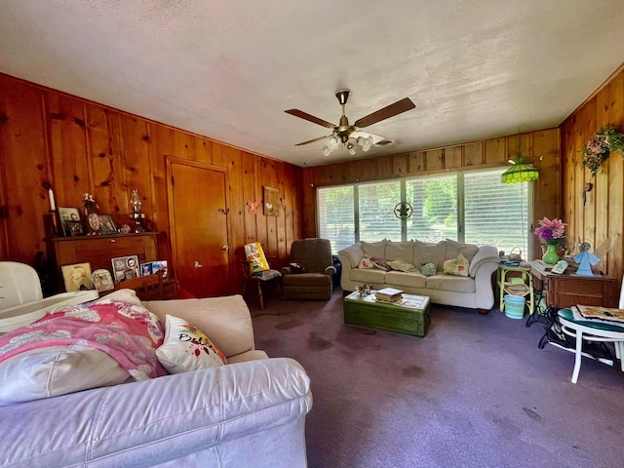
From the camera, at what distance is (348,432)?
5.23ft

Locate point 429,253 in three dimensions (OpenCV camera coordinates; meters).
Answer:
(1.85, 0.30, 4.12)

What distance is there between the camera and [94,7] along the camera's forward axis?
4.61 feet

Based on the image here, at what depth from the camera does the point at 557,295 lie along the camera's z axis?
240 cm

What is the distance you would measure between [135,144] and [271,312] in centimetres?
262

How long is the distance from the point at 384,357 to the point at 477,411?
0.82m

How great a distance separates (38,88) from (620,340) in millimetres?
4884

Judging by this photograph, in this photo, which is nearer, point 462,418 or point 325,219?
point 462,418

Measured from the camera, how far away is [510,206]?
389cm

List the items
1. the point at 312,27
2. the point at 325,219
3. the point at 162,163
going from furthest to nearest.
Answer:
the point at 325,219 → the point at 162,163 → the point at 312,27

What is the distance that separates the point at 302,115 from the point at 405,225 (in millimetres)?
3193

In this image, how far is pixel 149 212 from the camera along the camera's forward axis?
3.02 m

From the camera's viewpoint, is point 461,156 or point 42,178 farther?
point 461,156

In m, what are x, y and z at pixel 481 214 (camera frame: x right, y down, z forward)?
(2.63, -0.31, 4.07)

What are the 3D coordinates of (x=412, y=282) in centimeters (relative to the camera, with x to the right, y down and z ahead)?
(145, 69, 376)

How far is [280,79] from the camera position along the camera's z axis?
2172 millimetres

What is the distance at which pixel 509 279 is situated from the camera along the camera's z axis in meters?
3.69

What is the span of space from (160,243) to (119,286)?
0.84 metres

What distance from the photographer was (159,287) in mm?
2686

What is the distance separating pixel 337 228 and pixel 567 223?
11.3ft

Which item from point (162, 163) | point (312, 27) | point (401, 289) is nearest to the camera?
point (312, 27)

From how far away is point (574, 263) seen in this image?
2.72 m
